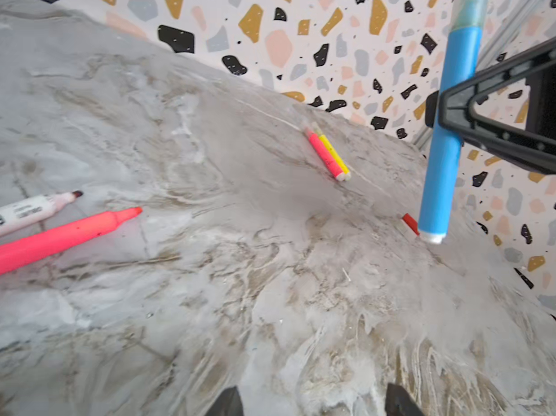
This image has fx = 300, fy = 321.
> To push the yellow pen near (335, 155) away from the pink pen near (30, 245), should I put my hand on the right or left side of the yellow pen near (335, 155), as seen from the camera?
Left
> From the camera's view, which side of the gripper, left or right, is opposite the side the pink pen near (30, 245) is on?
Right
> Were the photo printed and hung upside down on a wall, which of the yellow pen near (335, 155) or the pink pen near (30, 245) would be seen nearer the floor?
The yellow pen
> A graduated filter darkens the photo progressively toward its top edge. Which of the pink pen near (30, 245) or the yellow pen near (335, 155) gets darkened more?
The yellow pen
> A gripper starting at the camera moves straight at a fixed speed. Which of the pink pen near (30, 245) or the yellow pen near (335, 155) takes more time to reach?
The yellow pen
> To bring the camera into contact with one of the yellow pen near (335, 155) or the blue pen near (446, 161), which needs less travel?
The blue pen
